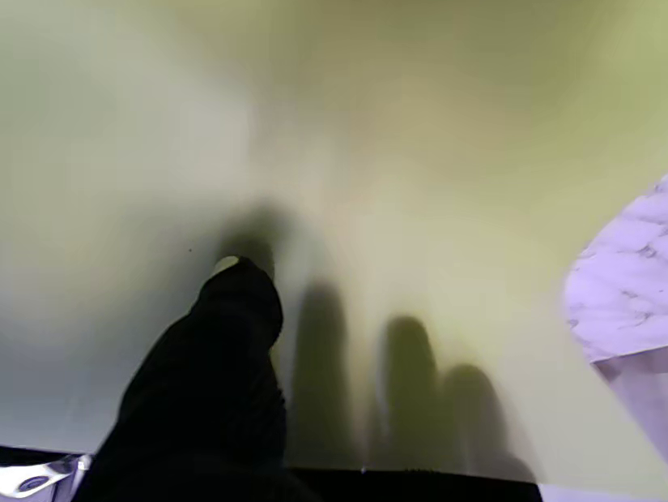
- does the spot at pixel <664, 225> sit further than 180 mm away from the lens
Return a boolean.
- true
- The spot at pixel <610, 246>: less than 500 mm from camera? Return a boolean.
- true
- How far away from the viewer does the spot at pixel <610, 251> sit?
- 286 mm from the camera.
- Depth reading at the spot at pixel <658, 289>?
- It's roughly 320 mm from the lens.
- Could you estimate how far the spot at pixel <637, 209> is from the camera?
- Its depth is about 246 mm.
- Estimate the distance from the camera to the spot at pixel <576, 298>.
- Close to 353 mm.
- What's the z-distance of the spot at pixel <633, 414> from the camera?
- The camera is 484 mm from the spot at pixel <633, 414>.
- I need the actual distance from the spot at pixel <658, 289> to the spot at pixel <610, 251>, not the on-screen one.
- ~69 mm
